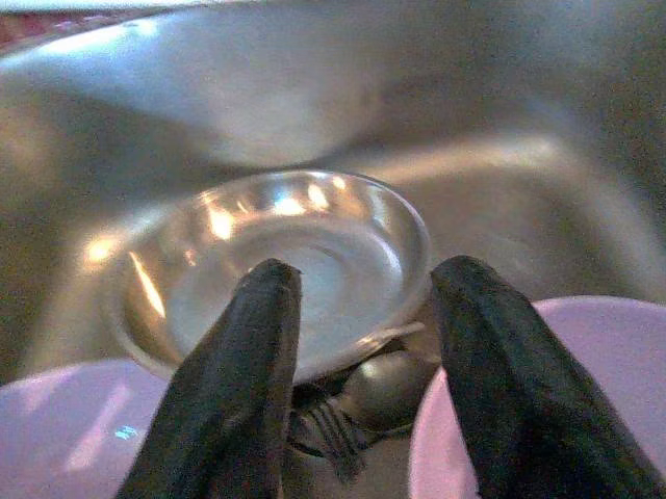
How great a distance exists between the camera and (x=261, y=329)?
0.07 meters

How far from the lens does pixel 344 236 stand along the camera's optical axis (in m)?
0.28

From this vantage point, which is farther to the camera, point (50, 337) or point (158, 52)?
point (50, 337)

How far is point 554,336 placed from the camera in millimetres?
68

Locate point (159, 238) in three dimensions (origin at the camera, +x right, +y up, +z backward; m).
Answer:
(-0.116, 0.004, -0.280)

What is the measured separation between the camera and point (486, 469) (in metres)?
0.07

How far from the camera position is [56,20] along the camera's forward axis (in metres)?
0.22

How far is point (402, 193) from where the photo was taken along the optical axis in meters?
0.28

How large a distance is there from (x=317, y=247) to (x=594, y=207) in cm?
17.5

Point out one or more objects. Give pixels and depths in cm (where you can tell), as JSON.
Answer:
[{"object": "fork", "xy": [330, 436]}, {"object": "spoon", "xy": [386, 387]}, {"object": "shiny steel bowl", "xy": [331, 281], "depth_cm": 26.1}]

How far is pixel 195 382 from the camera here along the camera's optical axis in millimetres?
61

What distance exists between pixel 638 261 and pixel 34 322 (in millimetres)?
357

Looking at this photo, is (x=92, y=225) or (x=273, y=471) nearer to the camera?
(x=273, y=471)

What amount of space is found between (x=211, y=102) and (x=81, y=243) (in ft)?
0.42

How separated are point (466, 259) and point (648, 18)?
19.9 centimetres

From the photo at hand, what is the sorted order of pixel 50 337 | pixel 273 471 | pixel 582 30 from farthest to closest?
1. pixel 50 337
2. pixel 582 30
3. pixel 273 471

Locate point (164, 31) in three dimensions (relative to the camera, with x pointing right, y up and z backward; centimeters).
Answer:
(-8.8, 11.3, -22.0)

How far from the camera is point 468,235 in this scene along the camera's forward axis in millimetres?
272
